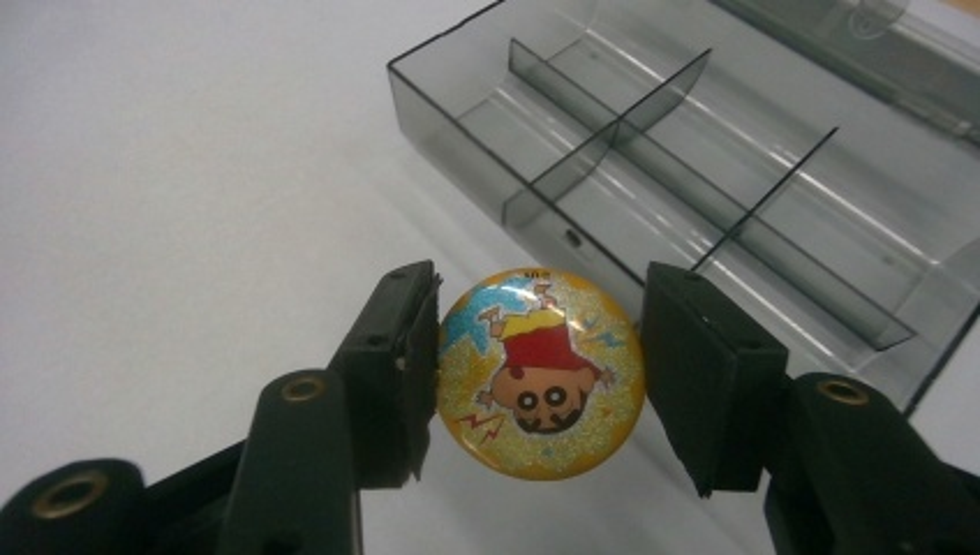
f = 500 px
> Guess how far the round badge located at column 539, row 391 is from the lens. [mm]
About 84 millimeters.
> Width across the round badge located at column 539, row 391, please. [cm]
I'd estimate 3.5 centimeters.
